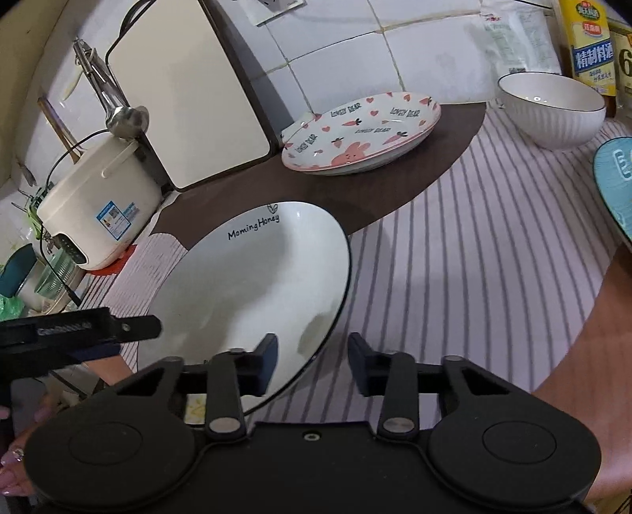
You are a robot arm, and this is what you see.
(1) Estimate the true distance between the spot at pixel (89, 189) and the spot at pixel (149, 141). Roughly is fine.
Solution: 16 cm
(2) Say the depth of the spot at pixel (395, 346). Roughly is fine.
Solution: 16 cm
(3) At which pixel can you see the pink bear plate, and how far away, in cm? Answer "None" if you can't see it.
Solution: (362, 133), 35 cm
